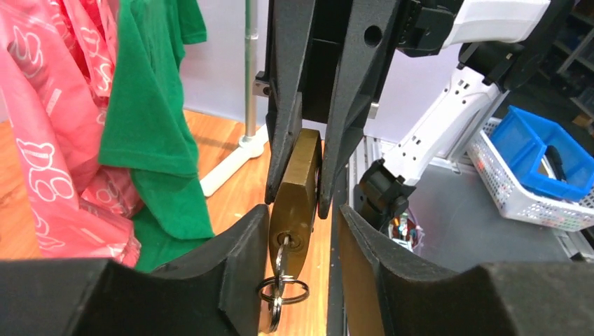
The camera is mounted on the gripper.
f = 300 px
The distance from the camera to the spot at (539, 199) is 63.1 cm.
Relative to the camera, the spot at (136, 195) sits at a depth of 47.7 cm.
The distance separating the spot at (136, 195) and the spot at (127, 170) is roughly 5.0 cm.
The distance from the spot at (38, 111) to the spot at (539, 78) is 559.9 cm.
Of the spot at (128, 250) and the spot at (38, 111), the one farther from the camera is the spot at (128, 250).
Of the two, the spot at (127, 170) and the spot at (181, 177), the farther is the spot at (127, 170).
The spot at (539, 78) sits 430.5 cm from the camera.
